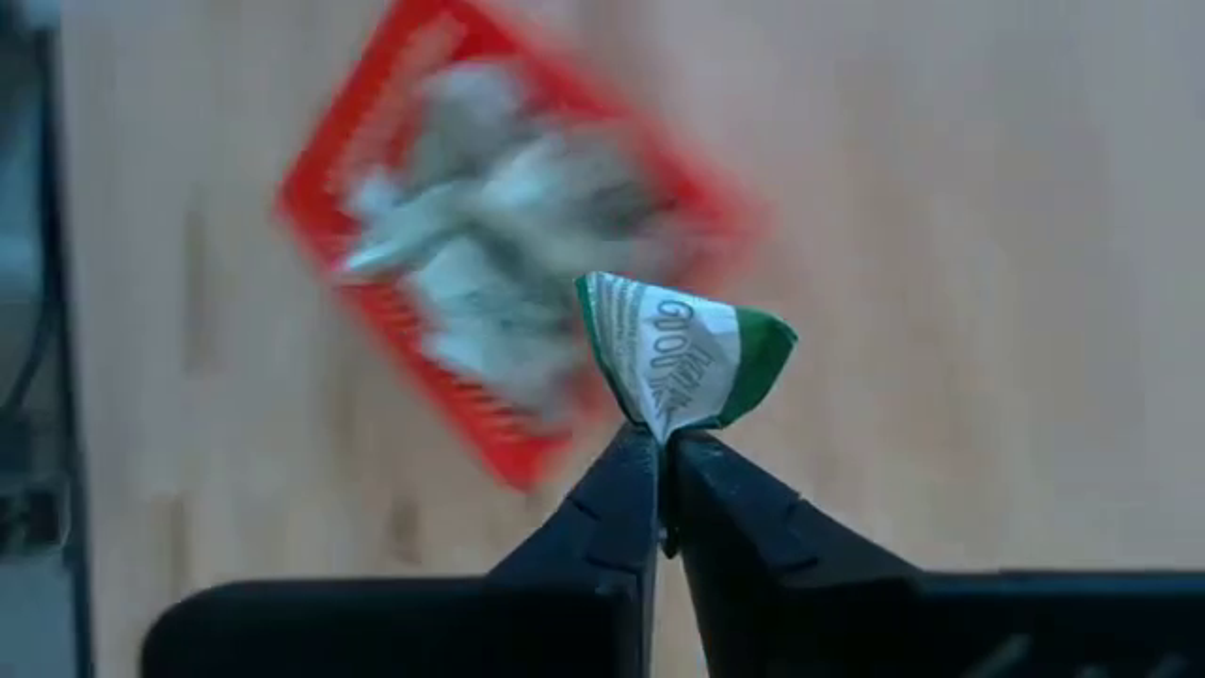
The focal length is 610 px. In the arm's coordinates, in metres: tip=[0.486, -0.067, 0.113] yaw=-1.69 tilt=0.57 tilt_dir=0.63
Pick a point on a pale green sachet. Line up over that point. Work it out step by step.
Pale green sachet: pixel (691, 351)
Where the gripper would land: (776, 407)
Error right in the picture ≈ 0.004 m
Error up in the picture ≈ 0.017 m
Picture right, in the arm's axes = (cos(yaw), sin(yaw)) = (cos(-1.69), sin(-1.69)) = (-0.119, -0.993)
Picture up, in the arm's axes = (-sin(yaw), cos(yaw)) = (0.993, -0.119)
Move = error right · picture right + error up · picture up = 0.004 · (-0.119, -0.993) + 0.017 · (0.993, -0.119) = (0.016, -0.006) m
New position = tip + move = (0.486, -0.067) + (0.016, -0.006) = (0.502, -0.073) m
Distance to move = √(0.016² + (-0.006)²) = 0.017 m
Lined up before the move (within 0.02 m)? 0.017 < 0.02, so yes
